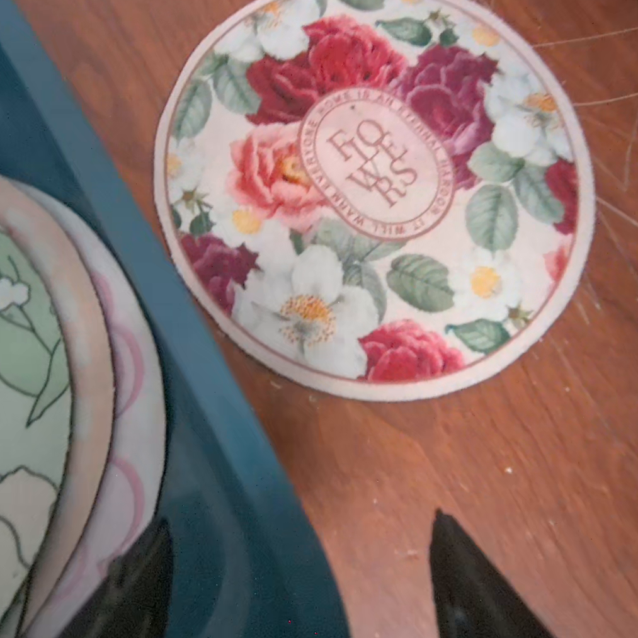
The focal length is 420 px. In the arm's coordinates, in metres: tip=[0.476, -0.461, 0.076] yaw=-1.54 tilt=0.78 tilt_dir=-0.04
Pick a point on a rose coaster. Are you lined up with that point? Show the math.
Rose coaster: at (374, 181)
Where the gripper would land if it went straight down: (305, 526)
Offset right in the picture ≈ 0.032 m
Offset up in the picture ≈ 0.113 m
Picture right, in the arm's axes = (cos(yaw), sin(yaw)) = (cos(-1.54), sin(-1.54)) = (0.031, -1.000)
Picture up, in the arm's axes = (-sin(yaw), cos(yaw)) = (1.000, 0.031)
Move = offset right × picture right + offset up × picture up = 0.032 × (0.031, -1.000) + 0.113 × (1.000, 0.031) = (0.114, -0.028) m
Goal = tip + move = (0.476, -0.461) + (0.114, -0.028) = (0.590, -0.489) m
Length of the move = √(0.114² + (-0.028)²) = 0.117 m
Lined up (within 0.02 m)? 0.117 ≥ 0.02, so no
